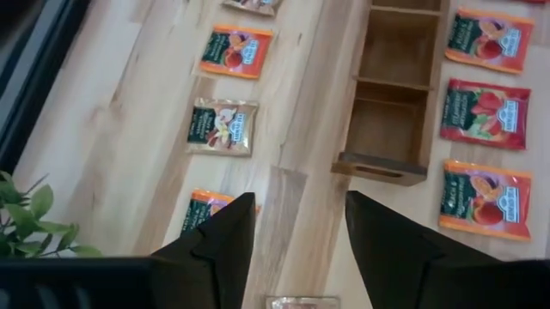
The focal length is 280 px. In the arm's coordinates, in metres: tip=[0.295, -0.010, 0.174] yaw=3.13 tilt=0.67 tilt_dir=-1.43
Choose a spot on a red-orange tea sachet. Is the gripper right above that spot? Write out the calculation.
Red-orange tea sachet: at (490, 34)
Going straight down, the gripper lands at: (308, 230)
Offset right in the picture ≈ 0.199 m
Offset up in the picture ≈ 0.198 m
Picture right, in the arm's axes = (cos(yaw), sin(yaw)) = (cos(3.13), sin(3.13)) = (-1.000, 0.012)
Picture up, in the arm's axes = (-sin(yaw), cos(yaw)) = (-0.012, -1.000)
Move = offset right × picture right + offset up × picture up = 0.199 × (-1.000, 0.012) + 0.198 × (-0.012, -1.000) = (-0.201, -0.196) m
New position = tip + move = (0.295, -0.010) + (-0.201, -0.196) = (0.094, -0.206) m
Distance to move = √((-0.201)² + (-0.196)²) = 0.281 m
Lined up (within 0.02 m)? 0.281 ≥ 0.02, so no
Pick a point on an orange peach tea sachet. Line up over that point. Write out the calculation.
Orange peach tea sachet: at (237, 46)
Going straight down, the gripper lands at: (308, 230)
Offset right in the picture ≈ -0.078 m
Offset up in the picture ≈ 0.214 m
Picture right, in the arm's axes = (cos(yaw), sin(yaw)) = (cos(3.13), sin(3.13)) = (-1.000, 0.012)
Picture up, in the arm's axes = (-sin(yaw), cos(yaw)) = (-0.012, -1.000)
Move = offset right × picture right + offset up × picture up = -0.078 × (-1.000, 0.012) + 0.214 × (-0.012, -1.000) = (0.075, -0.215) m
New position = tip + move = (0.295, -0.010) + (0.075, -0.215) = (0.370, -0.225) m
Distance to move = √(0.075² + (-0.215)²) = 0.228 m
Already lined up (within 0.02 m)? 0.228 ≥ 0.02, so no
